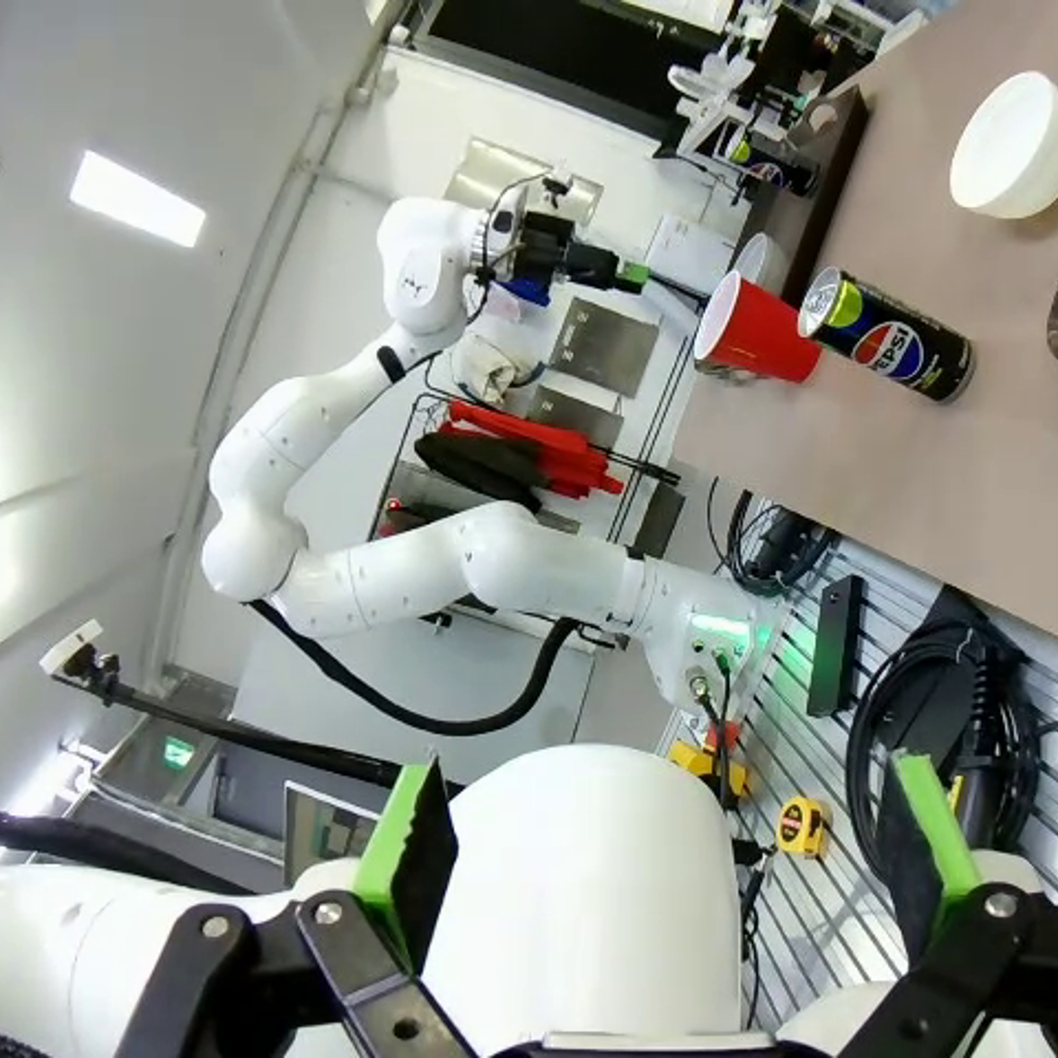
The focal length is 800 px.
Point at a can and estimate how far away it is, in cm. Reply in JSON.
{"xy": [858, 320], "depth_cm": 47.9}
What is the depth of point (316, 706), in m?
4.715
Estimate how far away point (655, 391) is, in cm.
485.6
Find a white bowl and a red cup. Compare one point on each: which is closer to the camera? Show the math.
White bowl: pixel (1021, 144), depth ≈ 42.4 cm
Red cup: pixel (746, 331), depth ≈ 77.1 cm
Depths: 42.4 < 77.1
Answer: white bowl
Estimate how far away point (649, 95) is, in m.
4.363
